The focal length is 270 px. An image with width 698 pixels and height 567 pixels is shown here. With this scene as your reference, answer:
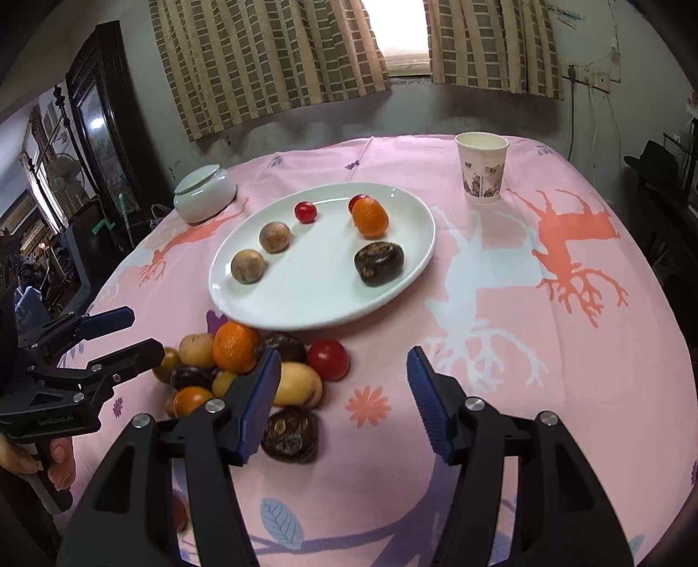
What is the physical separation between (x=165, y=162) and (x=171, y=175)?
3.53 inches

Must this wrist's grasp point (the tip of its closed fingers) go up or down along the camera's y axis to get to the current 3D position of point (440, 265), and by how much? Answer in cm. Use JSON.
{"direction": "up", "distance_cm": 5.6}

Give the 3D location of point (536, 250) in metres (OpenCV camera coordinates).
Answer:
(0.204, -0.037, 0.232)

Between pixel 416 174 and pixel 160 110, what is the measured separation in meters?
1.422

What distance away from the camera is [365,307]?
0.197 metres

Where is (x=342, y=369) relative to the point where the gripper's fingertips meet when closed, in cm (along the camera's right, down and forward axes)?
(-0.3, 2.6, 6.5)

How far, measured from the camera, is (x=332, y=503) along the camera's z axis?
0.440ft

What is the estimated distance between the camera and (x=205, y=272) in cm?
34.4

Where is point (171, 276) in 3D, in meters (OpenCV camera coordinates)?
(-0.275, -0.013, 0.361)

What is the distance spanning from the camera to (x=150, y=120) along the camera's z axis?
976 millimetres

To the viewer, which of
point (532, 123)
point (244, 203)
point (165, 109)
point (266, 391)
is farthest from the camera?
point (165, 109)

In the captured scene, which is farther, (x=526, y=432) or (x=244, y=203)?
(x=244, y=203)

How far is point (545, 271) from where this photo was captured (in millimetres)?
211

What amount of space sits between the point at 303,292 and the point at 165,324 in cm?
19.8

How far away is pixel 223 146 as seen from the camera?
3.511ft

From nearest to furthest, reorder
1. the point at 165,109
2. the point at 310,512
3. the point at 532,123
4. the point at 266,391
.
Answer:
the point at 266,391 → the point at 310,512 → the point at 532,123 → the point at 165,109

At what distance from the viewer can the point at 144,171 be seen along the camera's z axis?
1.063 metres

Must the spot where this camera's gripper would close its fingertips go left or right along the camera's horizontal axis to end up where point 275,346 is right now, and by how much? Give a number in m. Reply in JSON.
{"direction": "left", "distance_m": 0.053}

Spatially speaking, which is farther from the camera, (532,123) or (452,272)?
(532,123)

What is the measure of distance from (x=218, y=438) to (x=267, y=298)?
0.708ft

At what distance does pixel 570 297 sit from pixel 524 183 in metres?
0.228

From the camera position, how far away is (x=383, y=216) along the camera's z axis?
0.932 ft

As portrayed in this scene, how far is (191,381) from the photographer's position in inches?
7.48

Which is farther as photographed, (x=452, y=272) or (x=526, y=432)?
(x=452, y=272)

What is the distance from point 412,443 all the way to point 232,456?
0.441 ft

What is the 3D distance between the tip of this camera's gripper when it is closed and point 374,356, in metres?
0.085

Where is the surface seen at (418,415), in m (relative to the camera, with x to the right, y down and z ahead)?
(0.051, 0.091, 0.167)
